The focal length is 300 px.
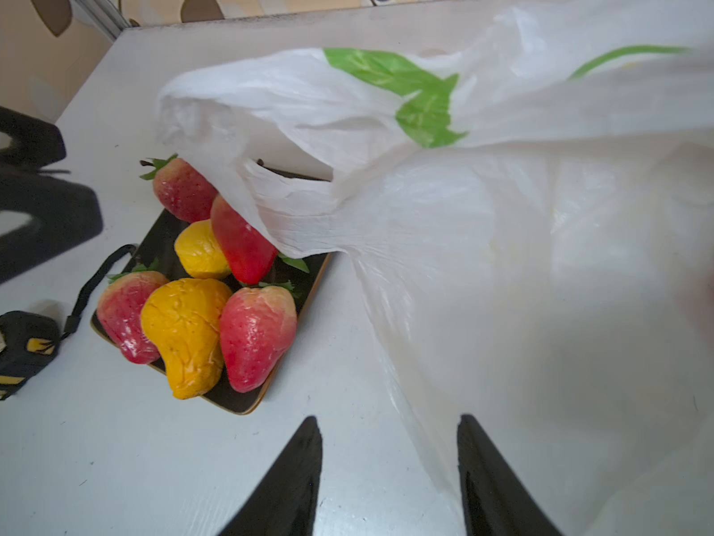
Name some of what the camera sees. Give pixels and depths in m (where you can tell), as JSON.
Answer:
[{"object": "plastic bag", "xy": [484, 232]}, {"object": "worktop", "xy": [89, 454], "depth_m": 0.289}, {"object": "dark plate", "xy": [237, 401], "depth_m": 0.247}]

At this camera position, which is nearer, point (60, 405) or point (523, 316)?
point (523, 316)

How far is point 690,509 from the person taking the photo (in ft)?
0.523

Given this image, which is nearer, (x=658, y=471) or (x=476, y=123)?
(x=476, y=123)

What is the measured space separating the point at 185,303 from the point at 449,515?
0.226 meters

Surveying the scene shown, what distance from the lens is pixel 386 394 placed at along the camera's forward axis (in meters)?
0.233

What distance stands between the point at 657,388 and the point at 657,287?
0.069 meters

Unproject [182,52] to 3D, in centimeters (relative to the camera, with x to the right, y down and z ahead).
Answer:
(-27.6, -32.2, 50.4)

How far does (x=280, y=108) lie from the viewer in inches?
4.25

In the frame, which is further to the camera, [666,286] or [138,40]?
[138,40]

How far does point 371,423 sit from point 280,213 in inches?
6.22

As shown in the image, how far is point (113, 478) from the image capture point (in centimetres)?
27.5

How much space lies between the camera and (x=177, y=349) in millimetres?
237

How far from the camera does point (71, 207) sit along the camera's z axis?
0.105 m

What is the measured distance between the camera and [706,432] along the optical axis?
168 millimetres

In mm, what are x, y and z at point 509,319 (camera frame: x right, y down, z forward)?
(120, 37, 224)

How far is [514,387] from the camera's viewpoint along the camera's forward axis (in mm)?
208
